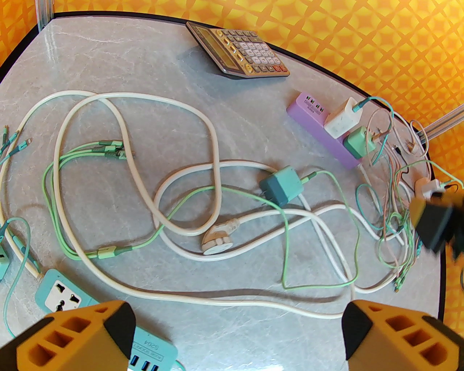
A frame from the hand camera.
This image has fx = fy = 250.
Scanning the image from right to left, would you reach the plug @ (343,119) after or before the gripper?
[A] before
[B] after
[A]
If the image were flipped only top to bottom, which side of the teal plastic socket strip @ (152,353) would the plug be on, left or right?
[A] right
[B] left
[A]
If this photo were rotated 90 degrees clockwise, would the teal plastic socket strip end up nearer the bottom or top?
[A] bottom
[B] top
[B]
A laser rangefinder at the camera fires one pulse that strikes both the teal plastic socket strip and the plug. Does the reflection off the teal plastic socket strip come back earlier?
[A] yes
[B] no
[A]
